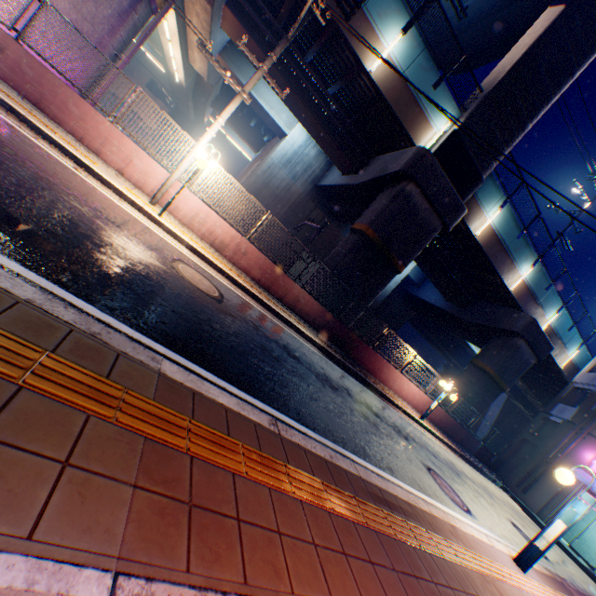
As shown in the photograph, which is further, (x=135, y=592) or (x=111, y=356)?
(x=111, y=356)

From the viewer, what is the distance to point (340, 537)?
93.8 inches

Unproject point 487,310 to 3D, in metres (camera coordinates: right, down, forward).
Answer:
(13.71, 0.91, 21.56)

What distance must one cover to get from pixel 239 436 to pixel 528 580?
6.52 meters

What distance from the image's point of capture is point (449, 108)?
44.5ft

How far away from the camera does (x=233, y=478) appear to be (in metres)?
2.06

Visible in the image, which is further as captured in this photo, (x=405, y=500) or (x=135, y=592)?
(x=405, y=500)

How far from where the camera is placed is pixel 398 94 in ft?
41.8

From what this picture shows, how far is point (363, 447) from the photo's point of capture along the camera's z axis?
212 inches

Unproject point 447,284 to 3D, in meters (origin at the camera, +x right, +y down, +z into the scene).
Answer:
(10.82, -0.98, 21.58)

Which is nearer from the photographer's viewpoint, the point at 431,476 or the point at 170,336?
the point at 170,336

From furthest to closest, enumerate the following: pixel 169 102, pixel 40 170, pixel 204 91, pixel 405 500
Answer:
pixel 169 102
pixel 204 91
pixel 40 170
pixel 405 500

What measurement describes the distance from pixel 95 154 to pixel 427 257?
1882 cm

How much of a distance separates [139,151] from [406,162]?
10.8 m

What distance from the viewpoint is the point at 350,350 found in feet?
44.8

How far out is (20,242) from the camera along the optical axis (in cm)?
289

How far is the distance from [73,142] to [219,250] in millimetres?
4756

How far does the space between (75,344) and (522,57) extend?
19.4m

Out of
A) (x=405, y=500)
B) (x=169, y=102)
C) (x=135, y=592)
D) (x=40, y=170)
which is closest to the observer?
(x=135, y=592)

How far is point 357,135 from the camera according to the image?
52.0 ft

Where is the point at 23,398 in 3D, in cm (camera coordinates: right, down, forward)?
(-135, 49, 147)

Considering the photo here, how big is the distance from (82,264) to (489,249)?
19.4m

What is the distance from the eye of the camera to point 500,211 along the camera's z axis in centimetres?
1641
